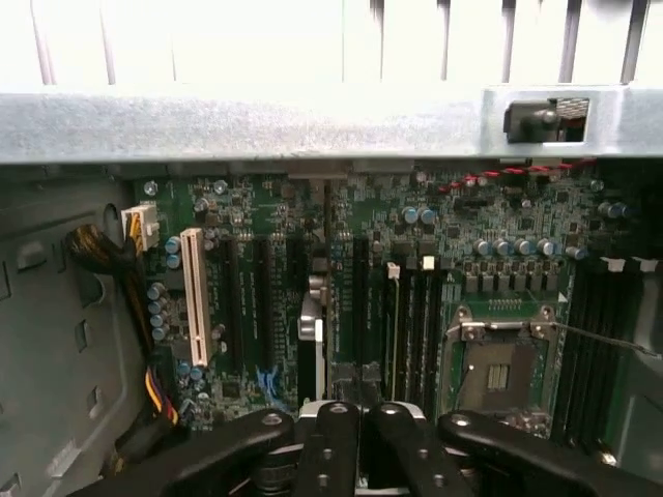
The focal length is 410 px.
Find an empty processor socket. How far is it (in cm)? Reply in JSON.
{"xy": [496, 374], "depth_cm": 27.8}
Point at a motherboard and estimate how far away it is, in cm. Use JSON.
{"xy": [497, 227], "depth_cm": 25.4}
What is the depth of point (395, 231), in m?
0.253
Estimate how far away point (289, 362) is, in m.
0.273
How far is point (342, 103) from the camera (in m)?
0.092
